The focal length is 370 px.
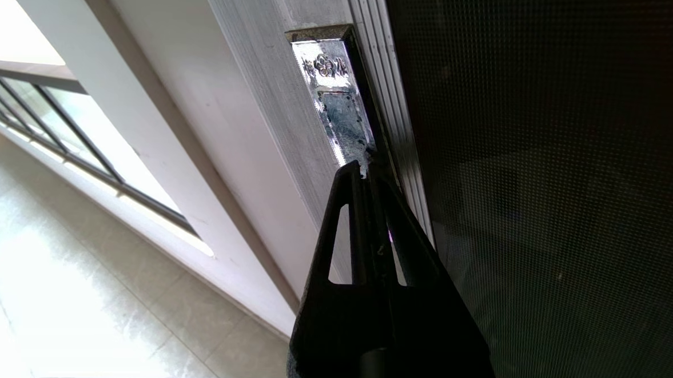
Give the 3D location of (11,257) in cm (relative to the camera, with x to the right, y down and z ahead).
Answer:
(-269.0, 56.4, 303.5)

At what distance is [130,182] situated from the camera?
2030 mm

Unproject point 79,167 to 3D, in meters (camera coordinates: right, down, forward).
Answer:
(-1.819, -0.156, 2.594)

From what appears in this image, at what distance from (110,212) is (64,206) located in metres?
0.72

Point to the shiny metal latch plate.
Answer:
(337,103)

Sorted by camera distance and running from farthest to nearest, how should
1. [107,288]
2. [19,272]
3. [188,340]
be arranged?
[19,272]
[107,288]
[188,340]

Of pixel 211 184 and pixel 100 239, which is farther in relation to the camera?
pixel 100 239

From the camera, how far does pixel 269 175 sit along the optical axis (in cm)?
73.5

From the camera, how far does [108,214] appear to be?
300.4 centimetres

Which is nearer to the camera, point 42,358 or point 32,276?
point 42,358

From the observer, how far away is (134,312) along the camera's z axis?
6.998ft

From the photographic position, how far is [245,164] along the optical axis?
2.547 feet

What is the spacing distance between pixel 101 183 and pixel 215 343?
1.29m

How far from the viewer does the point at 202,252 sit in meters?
1.55

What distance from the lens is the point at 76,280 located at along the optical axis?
2.52 meters

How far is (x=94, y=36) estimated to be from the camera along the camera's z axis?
0.74 meters

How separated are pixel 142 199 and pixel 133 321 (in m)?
0.71

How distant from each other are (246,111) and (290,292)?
0.76 meters
